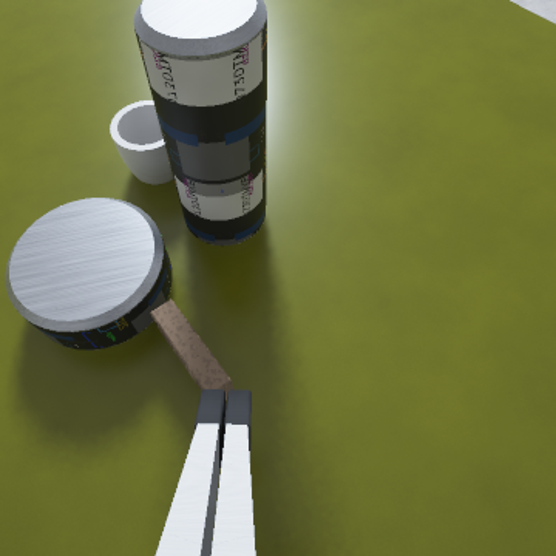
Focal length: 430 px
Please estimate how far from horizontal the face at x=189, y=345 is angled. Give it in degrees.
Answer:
0
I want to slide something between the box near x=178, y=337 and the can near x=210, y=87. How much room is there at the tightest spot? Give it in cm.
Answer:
5.1
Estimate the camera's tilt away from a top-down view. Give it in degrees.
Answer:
29
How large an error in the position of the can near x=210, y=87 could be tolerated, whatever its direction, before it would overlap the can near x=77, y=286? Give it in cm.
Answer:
2.0
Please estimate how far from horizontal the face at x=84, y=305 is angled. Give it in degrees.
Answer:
0
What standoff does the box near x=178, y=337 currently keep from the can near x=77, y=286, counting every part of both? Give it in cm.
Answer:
0.5
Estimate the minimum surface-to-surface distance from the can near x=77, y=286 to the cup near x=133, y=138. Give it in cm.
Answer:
3.4
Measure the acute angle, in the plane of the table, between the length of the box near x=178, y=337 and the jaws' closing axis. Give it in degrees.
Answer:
52
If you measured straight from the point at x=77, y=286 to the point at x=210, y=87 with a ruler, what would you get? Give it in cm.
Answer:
11.9
